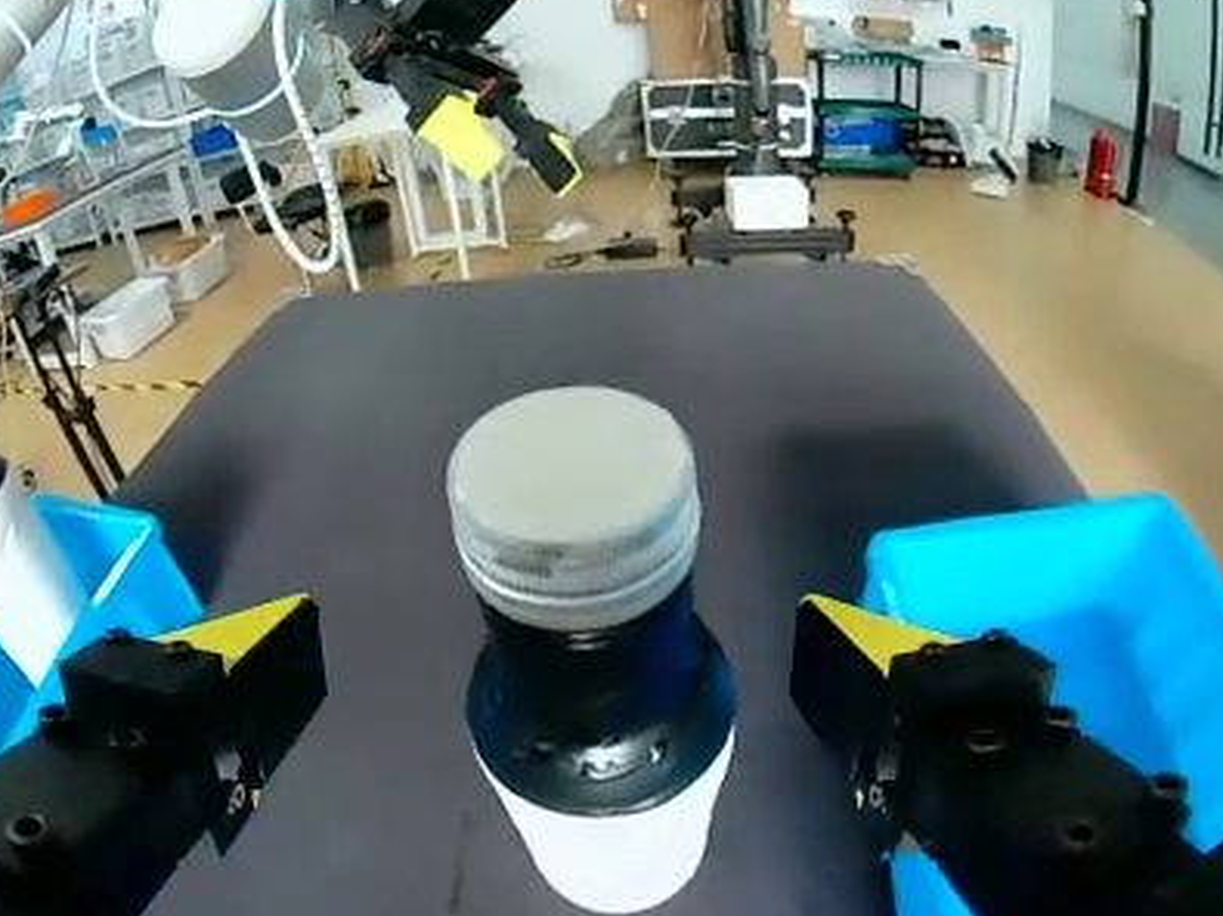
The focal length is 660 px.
**Question:** Determine whether the cap at pixel column 571, row 478 is wider than 2 centimeters.
**Answer:** yes

**Question:** How far away does the cap at pixel column 571, row 478 sit from the point where this was shot? In centimeters, please.
**Answer:** 9.9 centimeters

